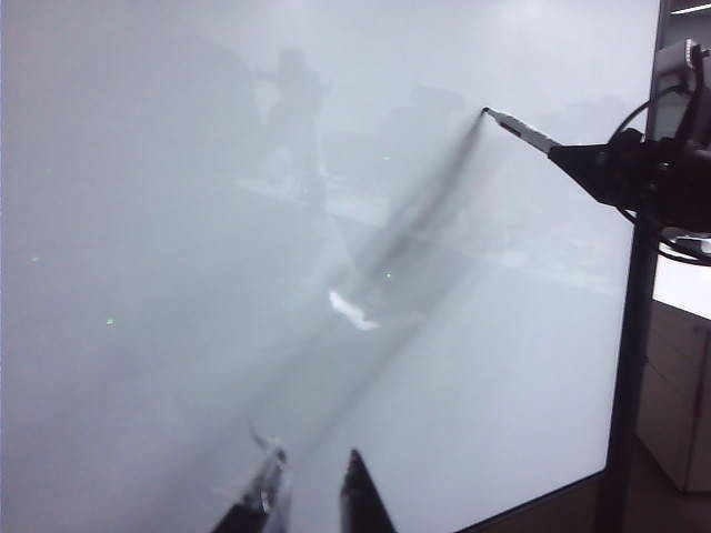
Operator: Which of these is closer to the viewer: the point at (147, 49) or the point at (467, 97)? Answer in a sentence.
Robot: Weighing the point at (147, 49) against the point at (467, 97) for camera distance, the nearer is the point at (147, 49).
Operator: Which of these is closer to the viewer: the point at (33, 224) or the point at (688, 372)? Answer in a sentence.
Robot: Weighing the point at (33, 224) against the point at (688, 372) for camera distance, the nearer is the point at (33, 224).
Operator: Checking: how far is the point at (383, 29) from the point at (688, 372)? Answer in a sentence.
Robot: A string stretched from the point at (383, 29) to the point at (688, 372) would measure 152.3 centimetres.
Operator: I need to know if the point at (330, 177) is closer than 100 centimetres to the camera.
Robot: Yes
Operator: Now find how far the point at (33, 224) is from the point at (169, 297). Answer in a sentence.
Robot: The distance from the point at (169, 297) to the point at (33, 224) is 11.0 centimetres.
Operator: Tell me how far into the scene the point at (383, 29) sits, measured from the camera. Answer in a sentence.
Robot: The z-distance from the camera to the point at (383, 29) is 45.1 centimetres.
Operator: the point at (169, 297) further than 80 centimetres from cam
Robot: No
